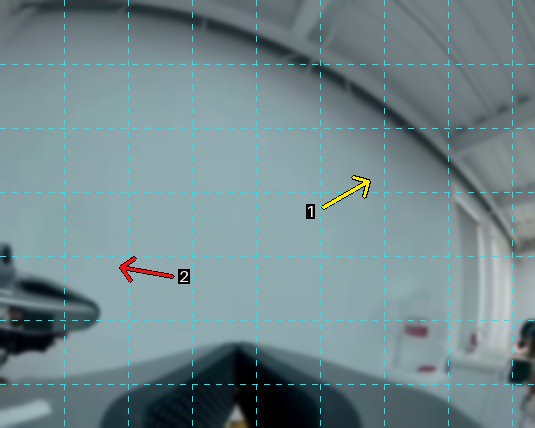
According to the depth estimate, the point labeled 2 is 26.1 inches from the camera.
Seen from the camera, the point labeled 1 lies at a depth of 54.0 inches.
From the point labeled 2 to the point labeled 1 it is 56.9 inches.
